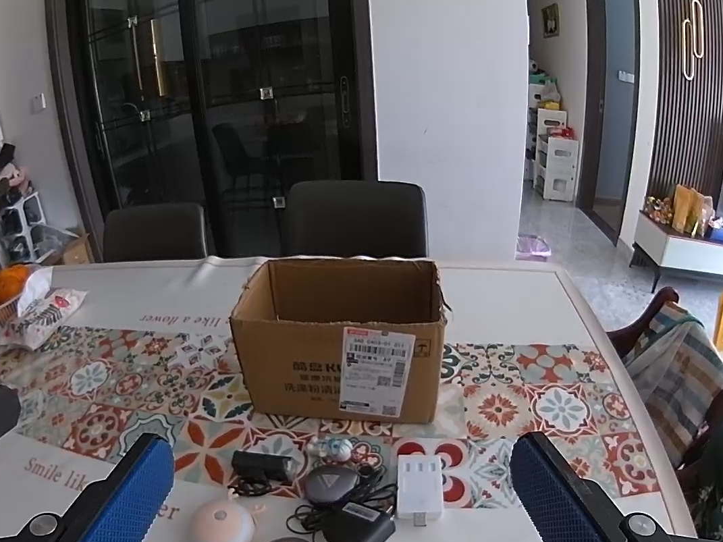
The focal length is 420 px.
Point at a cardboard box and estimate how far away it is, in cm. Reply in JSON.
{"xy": [326, 333], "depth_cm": 44.0}
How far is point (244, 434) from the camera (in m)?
0.512
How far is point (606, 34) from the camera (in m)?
2.384
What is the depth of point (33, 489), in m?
0.418
